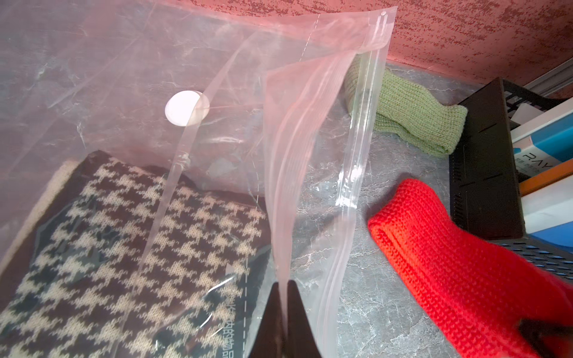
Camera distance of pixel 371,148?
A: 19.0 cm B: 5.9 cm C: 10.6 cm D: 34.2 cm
D: 34.2 cm
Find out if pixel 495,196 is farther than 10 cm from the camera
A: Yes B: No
A: Yes
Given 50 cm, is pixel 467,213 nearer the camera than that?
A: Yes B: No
A: Yes
